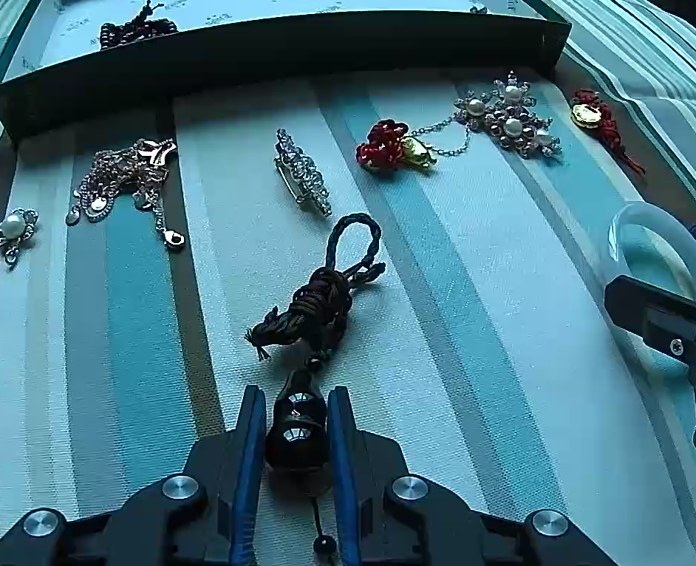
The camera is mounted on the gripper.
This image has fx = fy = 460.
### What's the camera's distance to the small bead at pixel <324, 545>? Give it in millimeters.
109 millimeters

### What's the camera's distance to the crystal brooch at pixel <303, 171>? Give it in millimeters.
168 millimeters

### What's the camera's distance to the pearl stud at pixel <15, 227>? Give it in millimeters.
146 millimeters

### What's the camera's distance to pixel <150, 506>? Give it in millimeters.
68 millimeters

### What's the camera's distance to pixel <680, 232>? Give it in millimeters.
166 millimeters

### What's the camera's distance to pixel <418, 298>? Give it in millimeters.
154 millimeters

